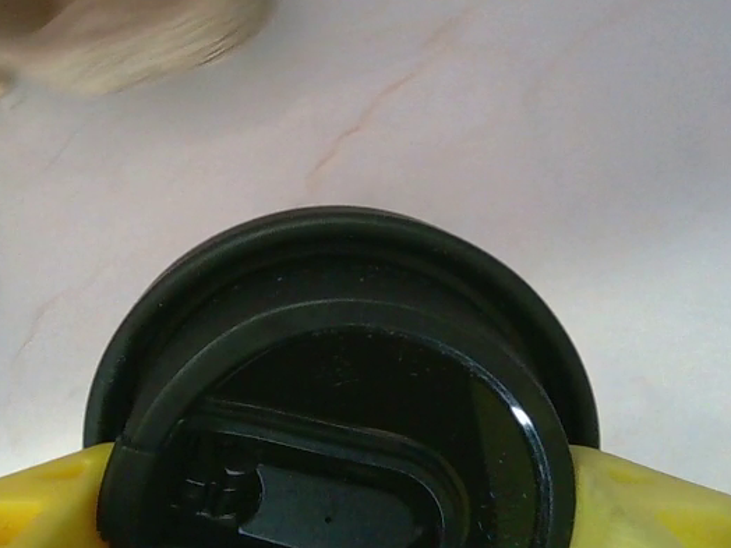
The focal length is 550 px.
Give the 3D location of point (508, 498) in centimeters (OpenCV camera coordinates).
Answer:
(2.2, 3.4, 8.3)

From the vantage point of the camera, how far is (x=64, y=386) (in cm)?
24.5

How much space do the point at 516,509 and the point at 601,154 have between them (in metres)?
0.19

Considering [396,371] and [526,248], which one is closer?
[396,371]

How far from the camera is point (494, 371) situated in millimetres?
77

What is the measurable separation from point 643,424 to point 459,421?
208 mm

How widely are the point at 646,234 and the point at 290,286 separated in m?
0.21

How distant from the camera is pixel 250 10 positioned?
17.3cm

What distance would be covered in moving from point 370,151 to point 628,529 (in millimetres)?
191

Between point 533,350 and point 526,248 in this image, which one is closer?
point 533,350

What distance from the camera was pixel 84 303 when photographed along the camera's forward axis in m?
0.24

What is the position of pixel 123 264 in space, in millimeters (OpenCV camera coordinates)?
(-108, -4, 240)

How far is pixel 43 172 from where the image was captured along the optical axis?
23.5 centimetres

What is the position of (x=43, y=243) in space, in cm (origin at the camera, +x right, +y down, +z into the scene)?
(-14.5, -1.4, 23.8)

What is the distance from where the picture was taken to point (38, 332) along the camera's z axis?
0.24 metres

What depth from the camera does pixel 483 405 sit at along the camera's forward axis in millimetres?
80

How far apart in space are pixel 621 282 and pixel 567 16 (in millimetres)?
115

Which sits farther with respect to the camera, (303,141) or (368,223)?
(303,141)

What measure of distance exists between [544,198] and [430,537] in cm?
18.6

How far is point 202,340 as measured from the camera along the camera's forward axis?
76mm

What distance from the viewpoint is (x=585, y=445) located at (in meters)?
0.09
